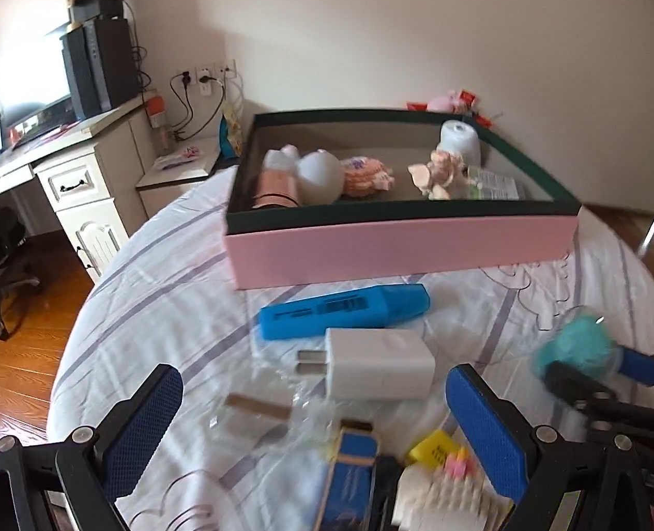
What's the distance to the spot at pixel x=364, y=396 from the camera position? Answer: About 0.137m.
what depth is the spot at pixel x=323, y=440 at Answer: The depth is 0.134m.
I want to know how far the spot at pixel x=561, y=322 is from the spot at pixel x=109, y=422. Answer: About 0.258m, straight-line.
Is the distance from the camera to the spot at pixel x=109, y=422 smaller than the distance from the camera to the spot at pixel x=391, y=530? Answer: Yep
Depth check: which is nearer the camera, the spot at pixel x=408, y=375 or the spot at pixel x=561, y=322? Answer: I'd say the spot at pixel x=408, y=375.
